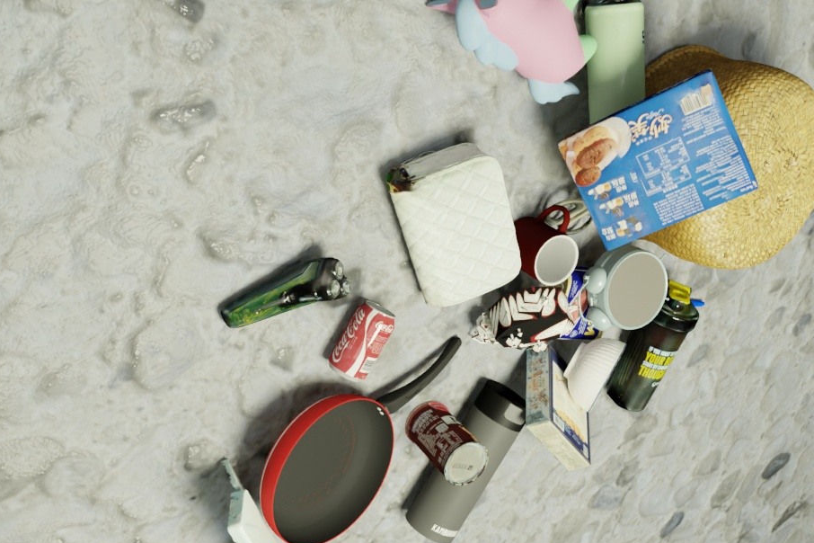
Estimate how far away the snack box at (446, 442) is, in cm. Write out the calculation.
Opposite edges: (413, 410), (478, 477)
Physical span ~ 13.2 cm
Span in pixels = sqrt((478 - 413)**2 + (477 - 410)**2) = 93 px
Focal length ~ 820 px
Distance from the camera = focal length * physical span / span in pixels = 820 * 13.2 / 93 = 116.4 cm
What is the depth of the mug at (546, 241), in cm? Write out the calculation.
Opposite edges: (552, 205), (551, 285)
Physical span ~ 11.0 cm
Span in pixels = sqrt((552 - 551)**2 + (285 - 205)**2) = 80 px
Distance from the camera = focal length * physical span / span in pixels = 820 * 11.0 / 80 = 112.8 cm
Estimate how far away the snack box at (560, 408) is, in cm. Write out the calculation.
Opposite edges: (554, 350), (559, 461)
Physical span ~ 16.9 cm
Span in pixels = sqrt((559 - 554)**2 + (461 - 350)**2) = 111 px
Distance from the camera = focal length * physical span / span in pixels = 820 * 16.9 / 111 = 124.8 cm
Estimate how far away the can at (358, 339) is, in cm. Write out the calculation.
Opposite edges: (382, 307), (343, 376)
Physical span ~ 10.2 cm
Span in pixels = sqrt((382 - 343)**2 + (376 - 307)**2) = 79 px
Distance from the camera = focal length * physical span / span in pixels = 820 * 10.2 / 79 = 105.9 cm
